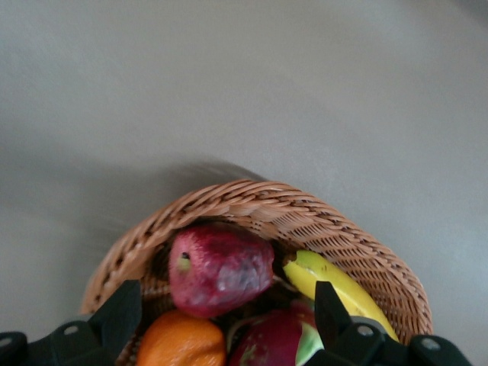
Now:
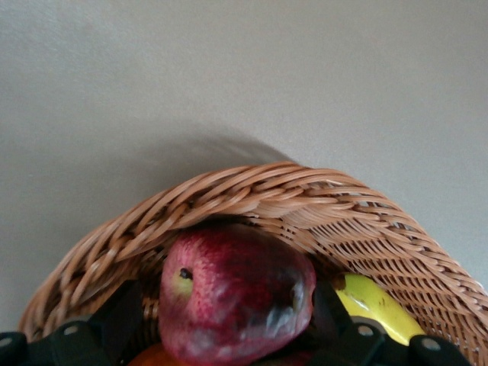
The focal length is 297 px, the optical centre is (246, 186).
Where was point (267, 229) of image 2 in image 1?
[240, 224]
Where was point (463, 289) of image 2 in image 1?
[377, 253]
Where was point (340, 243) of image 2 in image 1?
[294, 230]
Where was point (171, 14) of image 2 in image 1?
[161, 84]
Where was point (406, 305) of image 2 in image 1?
[350, 271]
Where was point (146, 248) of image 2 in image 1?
[159, 242]
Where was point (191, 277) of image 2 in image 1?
[188, 257]
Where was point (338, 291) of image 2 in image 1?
[291, 262]
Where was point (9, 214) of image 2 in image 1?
[61, 229]
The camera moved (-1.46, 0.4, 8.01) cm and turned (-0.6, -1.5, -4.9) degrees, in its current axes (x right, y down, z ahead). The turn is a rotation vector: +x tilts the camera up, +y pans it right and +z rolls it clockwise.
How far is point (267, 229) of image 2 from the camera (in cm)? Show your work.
Same point in image 1: (240, 224)
Lens distortion: small
Corrected for the turn = (240, 224) rotated by (0.6, 1.5, 4.9) degrees = (245, 221)
Disparity in x = 245 − 267 = -22 px
Pixels from centre = 245 − 246 = -1 px
Depth = (focal length × move right − pixels from centre × move ahead) / disparity = (297 × (-1.46) − (-1) × 8.01) / (-22) = (-433.62 − (-8.01)) / (-22) = -425.61 / (-22) = 19.3 cm
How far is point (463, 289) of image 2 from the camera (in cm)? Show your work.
Same point in image 1: (377, 253)
Lens distortion: small
Corrected for the turn = (377, 253) rotated by (0.6, 1.5, 4.9) degrees = (380, 262)
Disparity in x = 380 − 463 = -83 px
Pixels from centre = 380 − 246 = 134 px
Depth = (focal length × move right − pixels from centre × move ahead) / disparity = (297 × (-1.46) − 134 × 8.01) / (-83) = (-433.62 − 1073.34) / (-83) = -1506.96 / (-83) = 18.2 cm
